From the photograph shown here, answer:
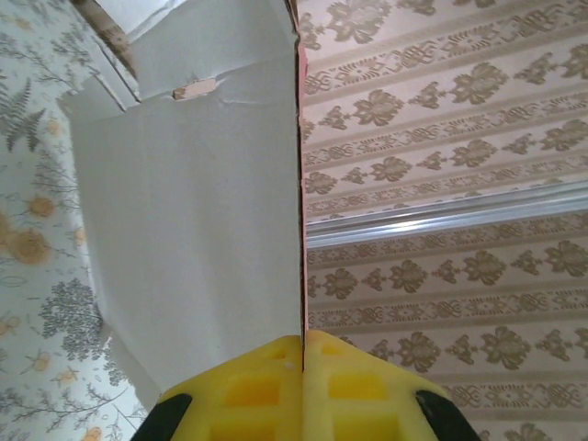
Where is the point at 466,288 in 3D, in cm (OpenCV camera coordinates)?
(30.3, 12.2, 63.8)

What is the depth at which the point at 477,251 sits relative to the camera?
66.7 centimetres

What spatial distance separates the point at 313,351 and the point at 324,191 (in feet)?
2.044

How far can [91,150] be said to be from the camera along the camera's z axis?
358 mm

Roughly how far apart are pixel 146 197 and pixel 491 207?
619 millimetres

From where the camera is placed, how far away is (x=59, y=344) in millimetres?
317

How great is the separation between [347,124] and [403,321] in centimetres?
36.3

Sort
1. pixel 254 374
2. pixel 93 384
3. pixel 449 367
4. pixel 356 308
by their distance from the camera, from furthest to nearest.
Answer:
pixel 356 308
pixel 449 367
pixel 93 384
pixel 254 374

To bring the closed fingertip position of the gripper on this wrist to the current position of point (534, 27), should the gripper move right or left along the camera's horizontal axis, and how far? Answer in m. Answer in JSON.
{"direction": "right", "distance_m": 0.277}

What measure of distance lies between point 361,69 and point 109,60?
1.033ft

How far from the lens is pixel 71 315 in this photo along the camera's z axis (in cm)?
33.3

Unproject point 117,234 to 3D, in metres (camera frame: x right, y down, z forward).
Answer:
(-0.177, 0.013, 0.350)

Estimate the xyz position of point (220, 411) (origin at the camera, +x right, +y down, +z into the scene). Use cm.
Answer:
(-1.3, 3.3, 6.1)

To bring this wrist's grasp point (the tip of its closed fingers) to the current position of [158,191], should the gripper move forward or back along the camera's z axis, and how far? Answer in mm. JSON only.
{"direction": "forward", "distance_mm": 234}

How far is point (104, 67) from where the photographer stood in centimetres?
42.0

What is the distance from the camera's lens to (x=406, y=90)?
1.623 feet

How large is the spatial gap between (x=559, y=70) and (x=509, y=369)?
0.436m

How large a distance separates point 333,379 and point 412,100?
0.509 meters

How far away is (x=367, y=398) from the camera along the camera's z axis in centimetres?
7.3

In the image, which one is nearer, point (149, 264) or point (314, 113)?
point (149, 264)

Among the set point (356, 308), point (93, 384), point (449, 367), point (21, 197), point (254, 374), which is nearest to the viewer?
point (254, 374)

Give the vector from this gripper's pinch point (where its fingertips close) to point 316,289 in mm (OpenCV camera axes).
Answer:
(38, 108, 647)

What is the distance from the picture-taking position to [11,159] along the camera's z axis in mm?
303

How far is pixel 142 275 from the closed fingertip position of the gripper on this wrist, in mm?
289

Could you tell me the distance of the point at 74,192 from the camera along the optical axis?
357 mm

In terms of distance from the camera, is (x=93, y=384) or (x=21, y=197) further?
(x=93, y=384)
